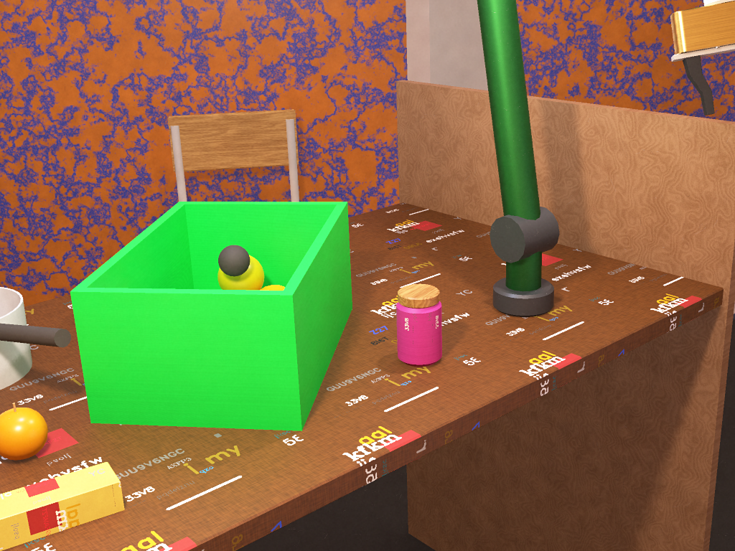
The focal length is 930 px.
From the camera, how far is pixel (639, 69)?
About 11.4 feet.

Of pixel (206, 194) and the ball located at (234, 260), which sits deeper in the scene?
Pixel (206, 194).

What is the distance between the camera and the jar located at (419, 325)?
About 4.0 feet.

